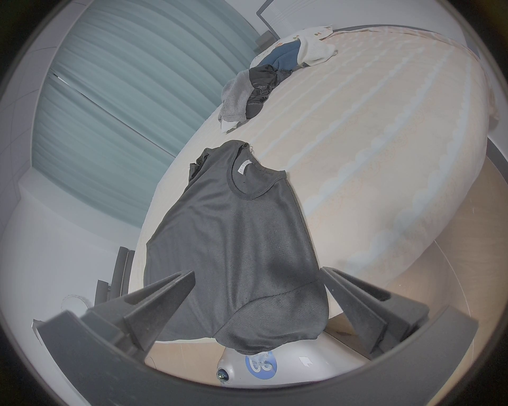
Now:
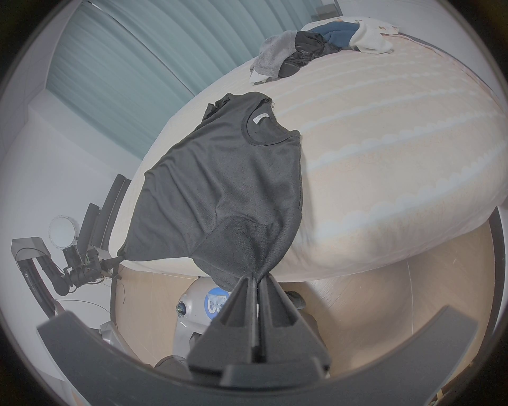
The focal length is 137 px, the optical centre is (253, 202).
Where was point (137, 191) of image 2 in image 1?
[142, 265]
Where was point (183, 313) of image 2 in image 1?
[226, 379]
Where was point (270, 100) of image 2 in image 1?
[247, 144]
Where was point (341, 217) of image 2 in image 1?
[367, 245]
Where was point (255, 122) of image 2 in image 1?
[241, 172]
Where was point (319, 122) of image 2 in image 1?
[304, 152]
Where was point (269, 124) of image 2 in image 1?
[254, 171]
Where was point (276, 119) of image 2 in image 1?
[259, 163]
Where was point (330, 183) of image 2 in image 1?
[342, 214]
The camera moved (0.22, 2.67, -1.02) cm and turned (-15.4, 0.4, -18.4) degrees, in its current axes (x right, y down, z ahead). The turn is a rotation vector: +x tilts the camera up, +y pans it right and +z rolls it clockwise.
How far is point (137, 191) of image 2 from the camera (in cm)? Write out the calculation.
Match in image 1: (142, 265)
Lens distortion: too large to triangulate
Depth ≈ 55.2 cm
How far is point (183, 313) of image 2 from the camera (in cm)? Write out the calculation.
Match in image 1: (226, 379)
Lens distortion: too large to triangulate
Depth ≈ 33.5 cm
